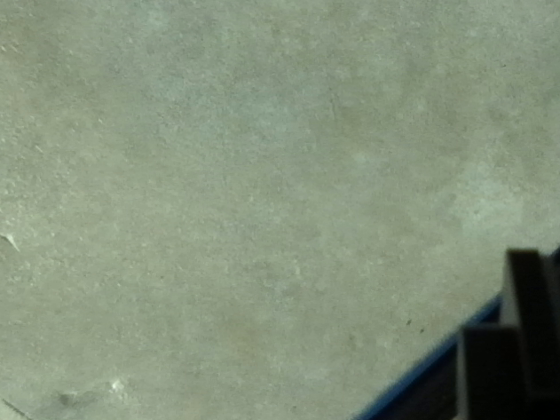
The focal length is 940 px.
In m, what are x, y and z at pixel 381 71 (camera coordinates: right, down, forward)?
(0.041, -0.055, 0.375)

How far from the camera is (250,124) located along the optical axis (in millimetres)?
373

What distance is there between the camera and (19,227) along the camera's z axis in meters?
0.372

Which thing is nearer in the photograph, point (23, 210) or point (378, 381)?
point (23, 210)

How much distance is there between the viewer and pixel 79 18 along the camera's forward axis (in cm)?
35.2

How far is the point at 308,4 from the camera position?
14.27 inches

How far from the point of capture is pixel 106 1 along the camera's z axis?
35.2cm

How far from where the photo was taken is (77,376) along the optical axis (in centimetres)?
39.3

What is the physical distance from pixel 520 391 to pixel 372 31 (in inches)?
10.49

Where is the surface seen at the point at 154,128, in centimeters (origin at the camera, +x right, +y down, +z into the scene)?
(-4.6, -3.0, 36.8)

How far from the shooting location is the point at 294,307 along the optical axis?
0.399 m

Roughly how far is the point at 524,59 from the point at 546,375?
0.291 metres

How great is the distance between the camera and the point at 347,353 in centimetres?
41.0

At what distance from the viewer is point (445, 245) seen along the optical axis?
402 mm

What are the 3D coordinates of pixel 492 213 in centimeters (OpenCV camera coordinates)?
(9.2, 0.1, 40.1)

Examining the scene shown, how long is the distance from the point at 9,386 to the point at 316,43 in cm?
18.2

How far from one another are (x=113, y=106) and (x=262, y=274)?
0.089m

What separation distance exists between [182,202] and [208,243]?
0.020 metres

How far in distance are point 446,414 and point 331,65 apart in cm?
15.9

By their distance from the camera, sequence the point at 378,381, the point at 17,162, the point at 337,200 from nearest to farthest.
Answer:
the point at 17,162 → the point at 337,200 → the point at 378,381

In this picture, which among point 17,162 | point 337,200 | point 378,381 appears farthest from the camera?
point 378,381

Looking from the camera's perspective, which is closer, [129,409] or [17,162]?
[17,162]

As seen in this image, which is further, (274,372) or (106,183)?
(274,372)
